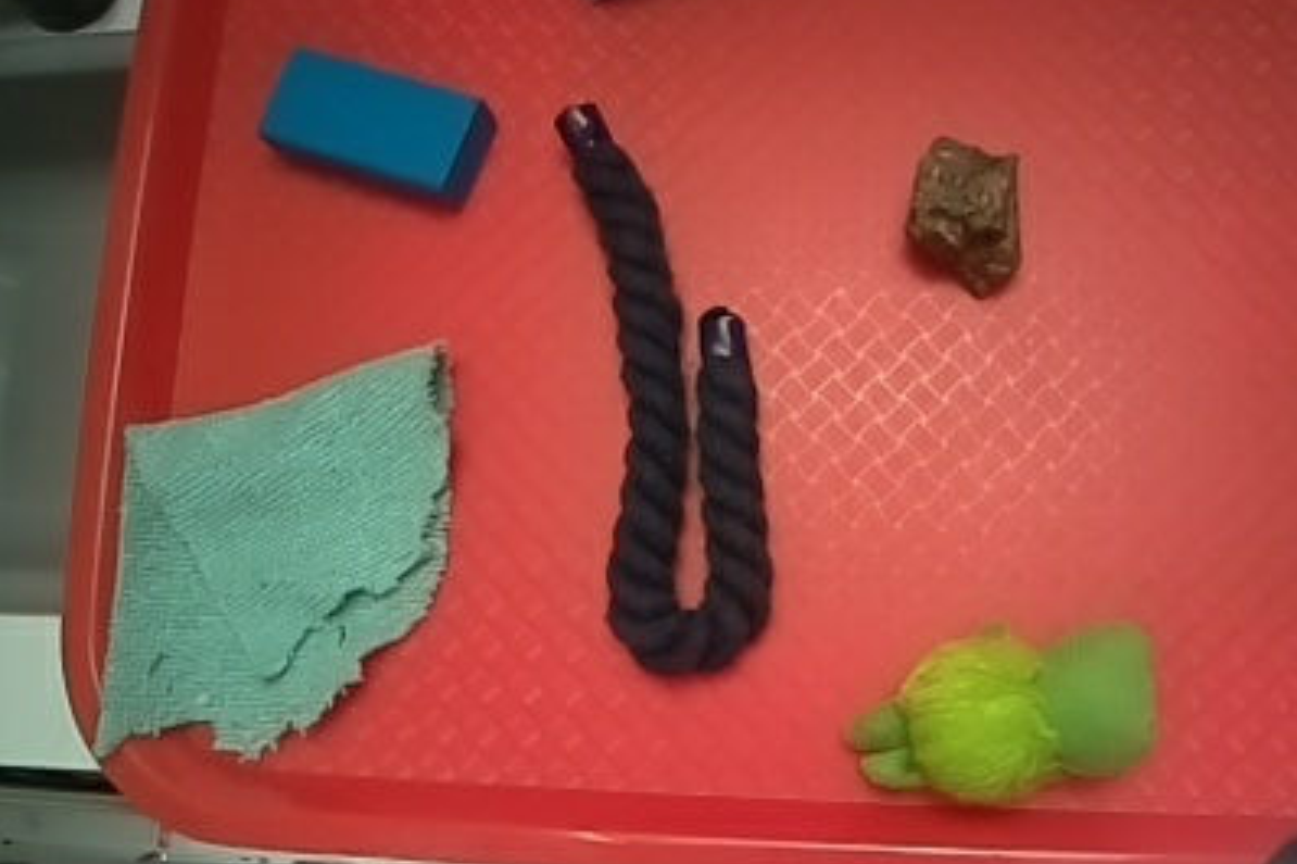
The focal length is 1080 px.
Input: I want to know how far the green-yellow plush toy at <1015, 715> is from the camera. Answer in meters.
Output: 0.289 meters
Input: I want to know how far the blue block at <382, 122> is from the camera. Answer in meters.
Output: 0.325 meters
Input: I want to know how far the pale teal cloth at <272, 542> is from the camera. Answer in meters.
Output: 0.318 meters
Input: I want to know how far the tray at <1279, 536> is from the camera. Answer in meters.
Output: 0.321 meters
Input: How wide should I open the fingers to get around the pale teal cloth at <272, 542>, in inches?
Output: 3.9 inches
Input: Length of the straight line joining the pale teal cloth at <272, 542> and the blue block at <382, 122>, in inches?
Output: 5.2 inches
